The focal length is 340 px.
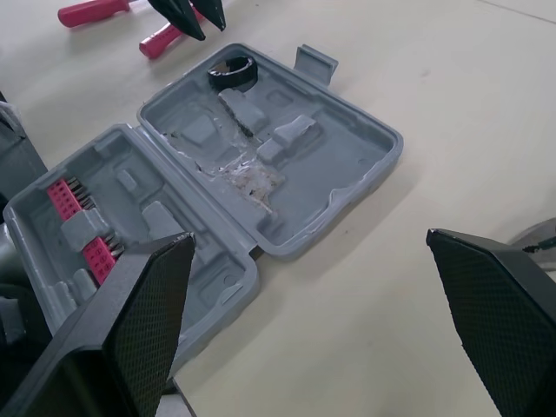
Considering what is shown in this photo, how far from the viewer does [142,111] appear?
29.8 centimetres

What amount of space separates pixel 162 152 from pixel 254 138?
3.02 inches

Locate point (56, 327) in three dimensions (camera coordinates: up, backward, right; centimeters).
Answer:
(-7.2, -20.6, -13.6)

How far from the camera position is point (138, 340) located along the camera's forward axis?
6.5 centimetres

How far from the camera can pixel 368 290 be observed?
0.659 feet

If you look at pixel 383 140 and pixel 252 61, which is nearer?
pixel 383 140

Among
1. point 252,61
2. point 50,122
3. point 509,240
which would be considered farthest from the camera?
point 50,122

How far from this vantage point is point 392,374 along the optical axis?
0.177 m

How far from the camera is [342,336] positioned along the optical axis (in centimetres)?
19.1

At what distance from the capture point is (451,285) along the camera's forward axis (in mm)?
89

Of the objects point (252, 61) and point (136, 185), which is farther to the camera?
point (252, 61)

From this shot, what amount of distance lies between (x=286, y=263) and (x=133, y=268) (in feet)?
0.507

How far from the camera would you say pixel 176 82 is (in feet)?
1.011

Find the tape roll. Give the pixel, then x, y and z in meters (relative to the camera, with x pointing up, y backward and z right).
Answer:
[233,73], at (0.118, -0.297, -0.041)

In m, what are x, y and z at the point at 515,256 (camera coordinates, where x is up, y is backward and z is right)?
(-0.010, -0.073, 0.051)

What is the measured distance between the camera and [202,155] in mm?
276

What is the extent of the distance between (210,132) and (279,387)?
0.200 m

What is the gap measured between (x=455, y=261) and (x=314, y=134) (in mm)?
187
